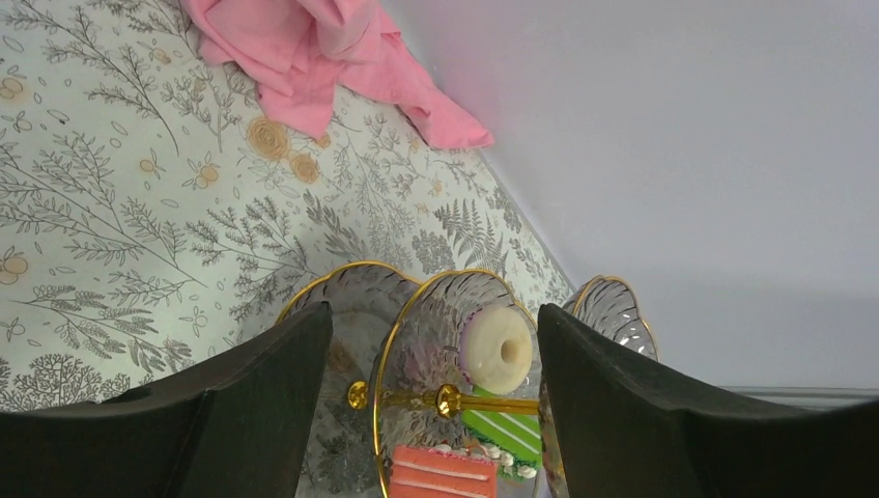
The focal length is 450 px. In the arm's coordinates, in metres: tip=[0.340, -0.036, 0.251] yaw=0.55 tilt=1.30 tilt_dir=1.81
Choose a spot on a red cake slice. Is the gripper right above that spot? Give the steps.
Red cake slice: pixel (431, 474)
Spot straight below the gripper: (177, 349)
Error right in the picture ≈ 0.115 m
Error up in the picture ≈ -0.078 m
Picture right, in the arm's axes = (cos(yaw), sin(yaw)) = (cos(0.55), sin(0.55)) = (0.853, 0.523)
Picture up, in the arm's axes = (-sin(yaw), cos(yaw)) = (-0.523, 0.853)
Move = error right × picture right + error up × picture up = 0.115 × (0.853, 0.523) + (-0.078) × (-0.523, 0.853) = (0.139, -0.006) m
Target = tip + move = (0.340, -0.036) + (0.139, -0.006) = (0.479, -0.042) m
Length of the move = √(0.139² + (-0.006)²) = 0.139 m
Lined up (within 0.02 m)? 0.139 ≥ 0.02, so no
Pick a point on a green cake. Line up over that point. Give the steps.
Green cake: pixel (508, 431)
Spot straight below the gripper: (177, 349)
Error right in the picture ≈ 0.185 m
Error up in the picture ≈ -0.056 m
Picture right, in the arm's axes = (cos(yaw), sin(yaw)) = (cos(0.55), sin(0.55)) = (0.853, 0.523)
Picture up, in the arm's axes = (-sin(yaw), cos(yaw)) = (-0.523, 0.853)
Move = error right × picture right + error up × picture up = 0.185 × (0.853, 0.523) + (-0.056) × (-0.523, 0.853) = (0.187, 0.049) m
Target = tip + move = (0.340, -0.036) + (0.187, 0.049) = (0.527, 0.013) m
Length of the move = √(0.187² + 0.049²) = 0.193 m
Lined up before moving (within 0.02 m)? 0.193 ≥ 0.02, so no
